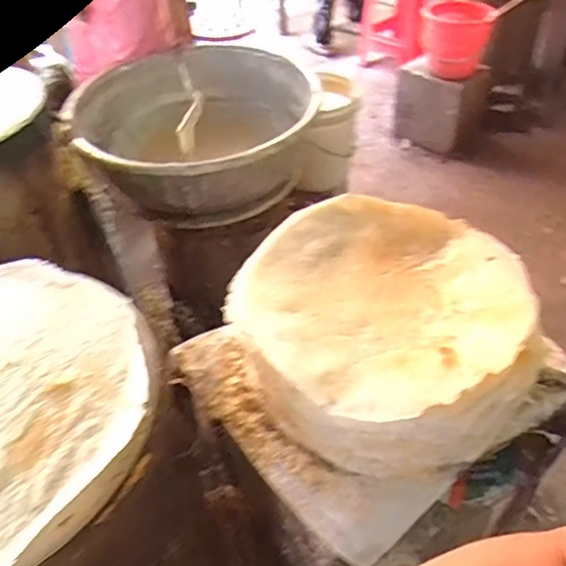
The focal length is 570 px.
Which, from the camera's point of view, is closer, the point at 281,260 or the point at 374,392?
the point at 374,392

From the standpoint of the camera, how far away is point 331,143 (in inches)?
64.57

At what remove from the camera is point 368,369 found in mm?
644

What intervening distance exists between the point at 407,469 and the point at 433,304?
0.678ft

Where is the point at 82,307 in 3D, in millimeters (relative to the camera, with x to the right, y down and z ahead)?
(-228, 28, 652)

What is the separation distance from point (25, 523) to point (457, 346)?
46.4 cm

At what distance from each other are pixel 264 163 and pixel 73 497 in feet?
2.615

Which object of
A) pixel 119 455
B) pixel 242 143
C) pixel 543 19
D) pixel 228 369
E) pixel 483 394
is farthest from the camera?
pixel 543 19

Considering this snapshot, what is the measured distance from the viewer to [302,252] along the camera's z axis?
0.796 meters

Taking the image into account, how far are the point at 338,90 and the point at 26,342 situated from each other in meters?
1.373

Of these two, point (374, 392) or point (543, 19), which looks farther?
point (543, 19)

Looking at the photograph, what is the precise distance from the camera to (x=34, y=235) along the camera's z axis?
3.361 feet

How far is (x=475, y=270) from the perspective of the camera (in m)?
0.764

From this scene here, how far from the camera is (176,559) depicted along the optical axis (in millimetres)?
686

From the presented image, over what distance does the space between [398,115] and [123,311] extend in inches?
80.68

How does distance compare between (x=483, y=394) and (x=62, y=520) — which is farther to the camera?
(x=483, y=394)

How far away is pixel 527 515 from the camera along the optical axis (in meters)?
1.308

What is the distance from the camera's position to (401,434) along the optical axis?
2.056ft

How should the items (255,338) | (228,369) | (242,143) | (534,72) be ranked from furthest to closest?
(534,72)
(242,143)
(228,369)
(255,338)

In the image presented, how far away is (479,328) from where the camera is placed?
2.148 ft

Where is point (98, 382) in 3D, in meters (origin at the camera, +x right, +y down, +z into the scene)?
(-0.188, 0.101, 0.581)

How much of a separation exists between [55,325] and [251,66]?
1.046 m

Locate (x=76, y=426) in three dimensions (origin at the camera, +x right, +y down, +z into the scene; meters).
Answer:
(-0.196, 0.137, 0.542)
